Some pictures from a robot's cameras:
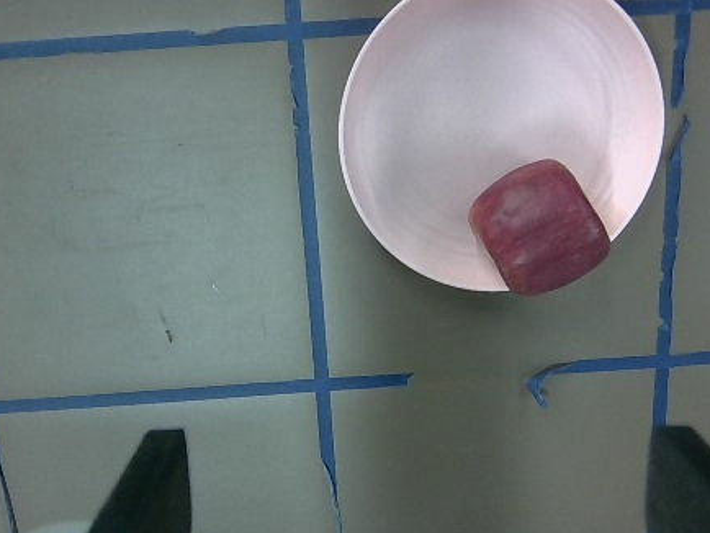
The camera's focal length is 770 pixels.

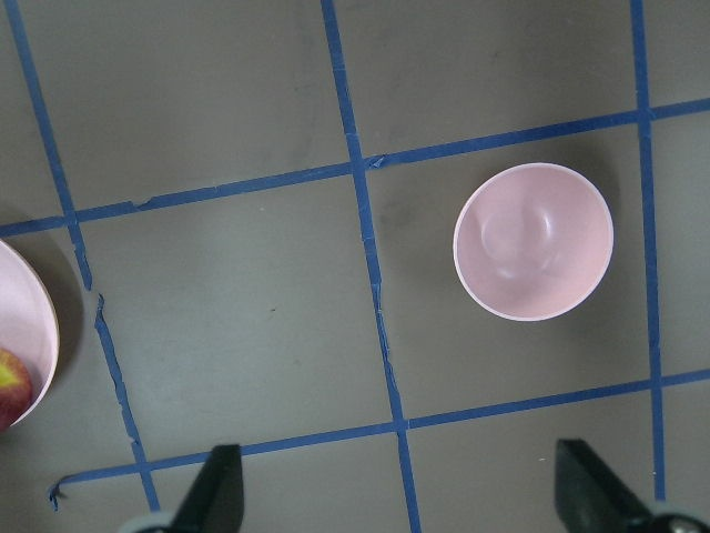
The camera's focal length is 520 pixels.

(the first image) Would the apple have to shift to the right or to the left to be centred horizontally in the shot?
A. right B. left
B
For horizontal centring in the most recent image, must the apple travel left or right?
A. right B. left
A
